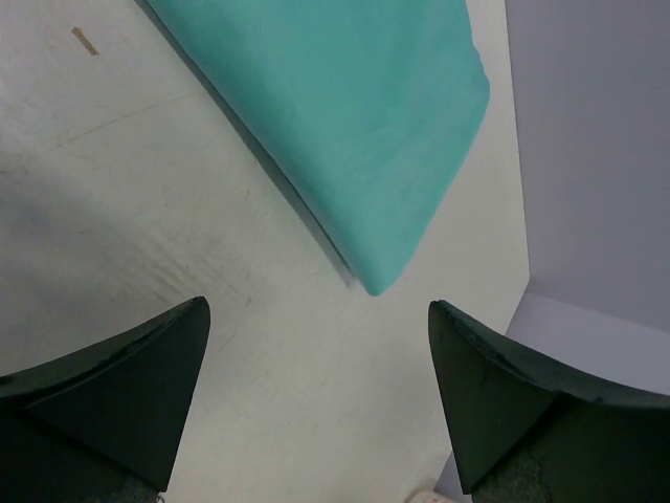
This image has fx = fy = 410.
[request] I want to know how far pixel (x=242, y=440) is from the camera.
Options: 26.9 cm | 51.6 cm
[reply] 26.9 cm
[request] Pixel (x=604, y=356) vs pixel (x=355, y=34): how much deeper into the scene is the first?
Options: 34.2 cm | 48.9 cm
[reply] 48.9 cm
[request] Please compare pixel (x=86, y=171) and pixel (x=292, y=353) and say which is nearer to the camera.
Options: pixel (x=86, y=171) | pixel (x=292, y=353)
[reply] pixel (x=86, y=171)
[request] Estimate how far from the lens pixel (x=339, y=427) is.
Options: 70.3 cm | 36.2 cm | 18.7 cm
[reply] 36.2 cm
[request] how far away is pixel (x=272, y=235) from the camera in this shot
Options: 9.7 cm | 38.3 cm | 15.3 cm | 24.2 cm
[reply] 24.2 cm
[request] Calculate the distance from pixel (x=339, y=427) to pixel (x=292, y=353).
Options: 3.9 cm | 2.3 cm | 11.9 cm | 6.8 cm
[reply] 11.9 cm
